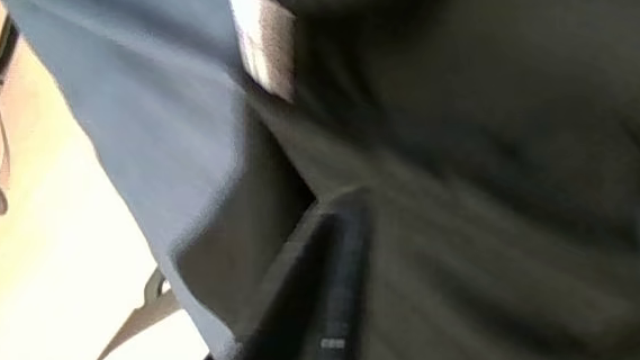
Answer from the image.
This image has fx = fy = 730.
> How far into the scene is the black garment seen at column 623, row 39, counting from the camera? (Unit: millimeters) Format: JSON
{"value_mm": 194}
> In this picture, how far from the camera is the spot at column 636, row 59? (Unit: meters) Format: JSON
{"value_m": 0.191}
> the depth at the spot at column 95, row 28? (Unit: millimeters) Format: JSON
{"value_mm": 335}
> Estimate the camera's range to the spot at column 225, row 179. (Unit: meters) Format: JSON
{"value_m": 0.314}
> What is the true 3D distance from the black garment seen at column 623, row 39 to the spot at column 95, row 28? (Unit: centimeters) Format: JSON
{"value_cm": 22.8}
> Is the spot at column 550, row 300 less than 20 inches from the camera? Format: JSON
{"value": true}
